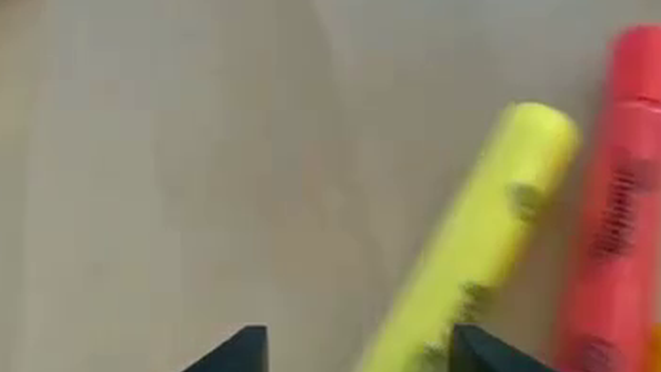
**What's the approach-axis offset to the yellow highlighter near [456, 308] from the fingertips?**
about 0.8 in

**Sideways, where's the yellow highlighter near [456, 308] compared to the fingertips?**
right: 0.8 in

